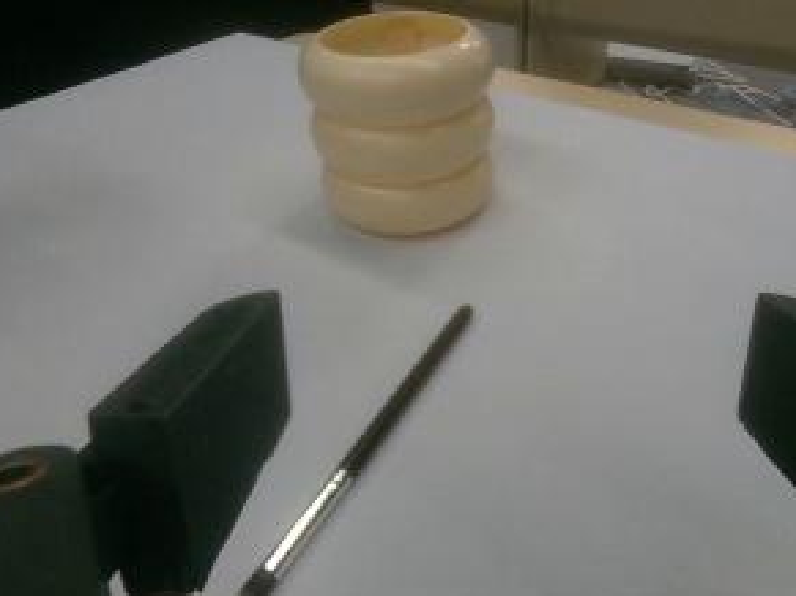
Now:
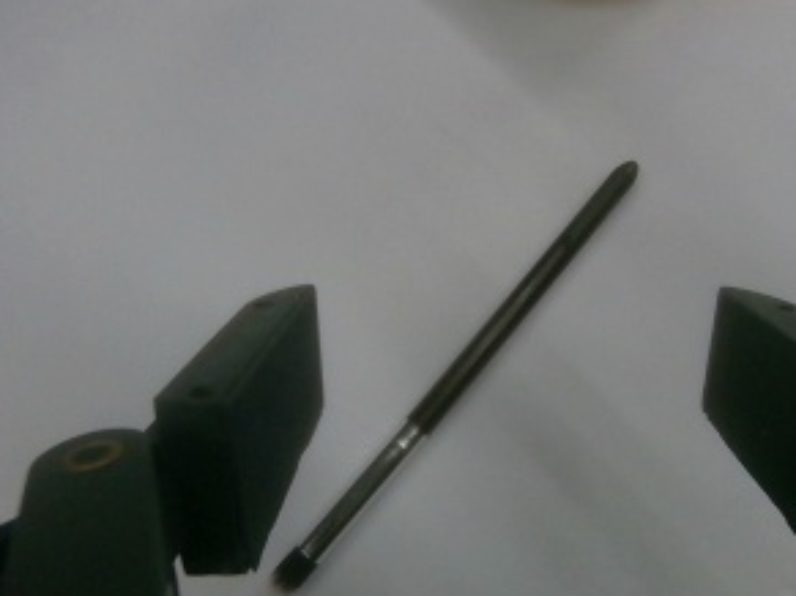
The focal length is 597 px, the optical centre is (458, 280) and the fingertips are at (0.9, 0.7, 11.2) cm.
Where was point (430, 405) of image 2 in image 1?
[356, 451]
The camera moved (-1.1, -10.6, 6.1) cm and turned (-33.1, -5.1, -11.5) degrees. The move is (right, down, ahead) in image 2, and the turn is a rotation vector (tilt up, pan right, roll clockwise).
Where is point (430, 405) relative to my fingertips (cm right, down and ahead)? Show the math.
Match in image 1: (356, 451)
Lens distortion: small
Without the rotation = (356, 451) rotated by (33.1, 5.1, 11.5) degrees = (414, 79)
Disparity in y = 79 - 405 = -326 px
Pixels from centre = 79 - 280 = -201 px
Depth = (focal length × move down - pixels from centre × move ahead) / disparity = (597 × (-10.6) - (-201) × 6.1) / (-326) = (-6328.2 - (-1226.1)) / (-326) = -5102.1 / (-326) = 15.7 cm
Right of the camera = (x - centre x) × depth / focal length = (430 - 458) × 15.7 / 597 = -0.7 cm
Down from the camera = (y - centre y) × depth / focal length = (405 - 280) × 15.7 / 597 = 3.3 cm
Offset = (right, down, depth) - fingertips = (-0.7, 3.3, 15.7) - (0.9, 0.7, 11.2) = (-1.6, 2.6, 4.5) cm
Between the fingers? no
